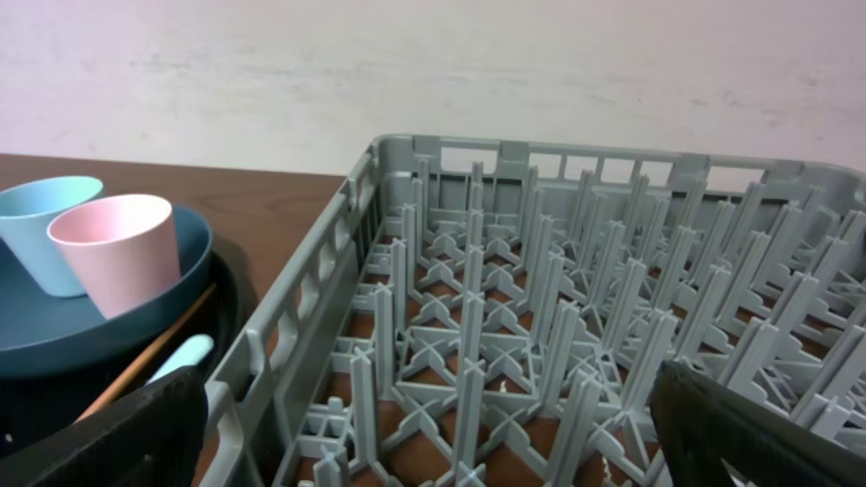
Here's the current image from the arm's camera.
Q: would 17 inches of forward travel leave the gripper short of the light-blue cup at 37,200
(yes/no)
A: no
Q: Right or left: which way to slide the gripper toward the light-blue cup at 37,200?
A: Hmm, left.
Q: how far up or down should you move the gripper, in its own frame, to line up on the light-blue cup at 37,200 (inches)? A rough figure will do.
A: The gripper's vertical error to the light-blue cup at 37,200, expressed in its own frame, is 2 inches down.
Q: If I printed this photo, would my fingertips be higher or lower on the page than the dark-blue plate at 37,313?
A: The fingertips are lower in the photo.
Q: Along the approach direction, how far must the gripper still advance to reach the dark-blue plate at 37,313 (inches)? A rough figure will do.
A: 9 inches from the fingertips.
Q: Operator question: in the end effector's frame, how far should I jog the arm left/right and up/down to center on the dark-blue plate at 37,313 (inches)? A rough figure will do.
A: It's 12 inches to the left and 5 inches down in the gripper's frame.
